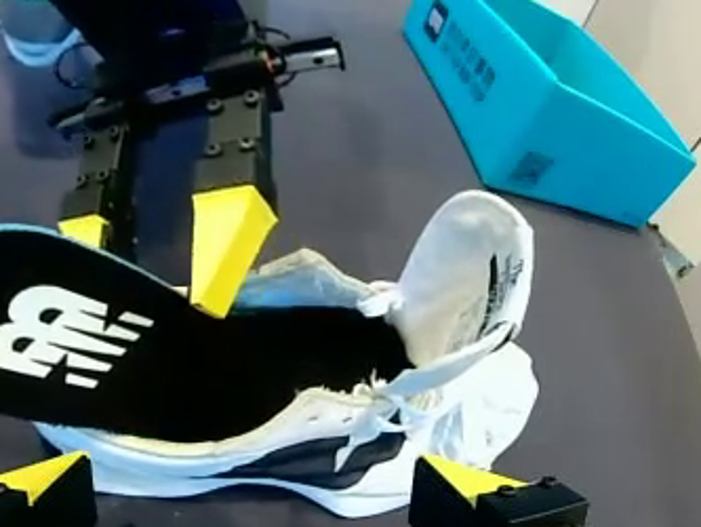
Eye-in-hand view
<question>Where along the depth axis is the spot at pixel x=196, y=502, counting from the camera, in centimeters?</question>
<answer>20.2 centimeters.</answer>
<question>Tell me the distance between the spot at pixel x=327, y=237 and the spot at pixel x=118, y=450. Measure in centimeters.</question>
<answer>22.9 centimeters.</answer>
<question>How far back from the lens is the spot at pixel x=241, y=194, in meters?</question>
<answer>0.138 meters.</answer>
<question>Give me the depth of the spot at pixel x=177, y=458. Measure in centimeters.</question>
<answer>14.2 centimeters.</answer>
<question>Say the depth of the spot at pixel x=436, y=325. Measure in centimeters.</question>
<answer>18.2 centimeters.</answer>
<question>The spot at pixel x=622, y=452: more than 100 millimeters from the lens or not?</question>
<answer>Yes.</answer>
